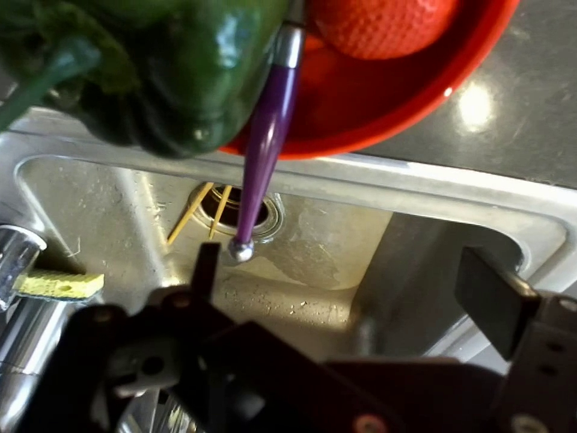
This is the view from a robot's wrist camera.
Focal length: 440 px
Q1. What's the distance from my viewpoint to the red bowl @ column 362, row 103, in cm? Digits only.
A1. 16.4

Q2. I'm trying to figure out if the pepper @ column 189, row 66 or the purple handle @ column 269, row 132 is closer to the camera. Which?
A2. pepper

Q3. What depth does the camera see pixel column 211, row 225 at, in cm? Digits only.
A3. 59.9

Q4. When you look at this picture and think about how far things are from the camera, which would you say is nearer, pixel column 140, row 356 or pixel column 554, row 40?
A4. pixel column 140, row 356

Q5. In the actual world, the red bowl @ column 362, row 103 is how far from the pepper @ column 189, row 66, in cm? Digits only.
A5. 8.3

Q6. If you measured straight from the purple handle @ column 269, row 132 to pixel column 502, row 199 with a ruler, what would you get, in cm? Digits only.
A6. 16.0

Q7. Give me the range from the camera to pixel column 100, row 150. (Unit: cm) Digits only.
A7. 27.5

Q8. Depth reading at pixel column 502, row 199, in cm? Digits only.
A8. 25.7

